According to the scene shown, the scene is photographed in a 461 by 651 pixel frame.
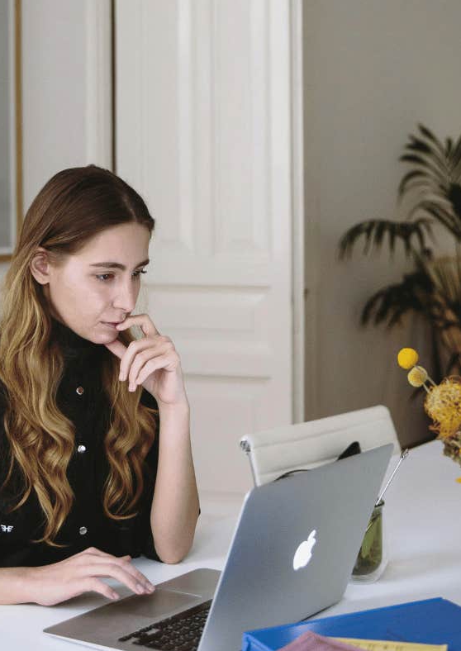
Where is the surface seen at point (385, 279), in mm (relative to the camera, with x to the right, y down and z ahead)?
(752, -223, 5513)

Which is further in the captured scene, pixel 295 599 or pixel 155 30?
pixel 155 30

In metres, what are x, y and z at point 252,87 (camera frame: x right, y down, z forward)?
(0.07, -0.79, 3.79)

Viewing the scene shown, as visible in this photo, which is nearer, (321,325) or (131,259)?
(131,259)

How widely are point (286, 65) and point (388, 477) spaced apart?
6.18 feet

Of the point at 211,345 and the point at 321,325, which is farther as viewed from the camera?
the point at 321,325

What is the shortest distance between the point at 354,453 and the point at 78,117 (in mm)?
2621

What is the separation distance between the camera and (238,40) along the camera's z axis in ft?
12.5

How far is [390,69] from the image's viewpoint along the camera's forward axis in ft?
17.6

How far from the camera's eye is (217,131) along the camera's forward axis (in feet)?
12.7

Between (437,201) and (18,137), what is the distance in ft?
9.05

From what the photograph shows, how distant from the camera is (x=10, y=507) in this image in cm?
169

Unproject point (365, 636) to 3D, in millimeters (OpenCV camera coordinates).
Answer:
(139, 321, 1169)

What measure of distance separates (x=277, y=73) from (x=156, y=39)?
0.47 metres

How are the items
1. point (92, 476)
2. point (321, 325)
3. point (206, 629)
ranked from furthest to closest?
point (321, 325) > point (92, 476) > point (206, 629)

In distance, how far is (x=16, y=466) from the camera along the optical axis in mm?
1699

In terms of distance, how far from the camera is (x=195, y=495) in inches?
71.0

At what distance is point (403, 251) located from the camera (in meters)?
5.72

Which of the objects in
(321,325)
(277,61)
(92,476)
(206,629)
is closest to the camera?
(206,629)

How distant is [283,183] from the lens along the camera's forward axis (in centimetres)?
377

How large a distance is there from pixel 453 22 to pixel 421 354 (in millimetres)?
1724

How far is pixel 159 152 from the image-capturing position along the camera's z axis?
395cm

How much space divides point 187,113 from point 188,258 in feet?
1.62
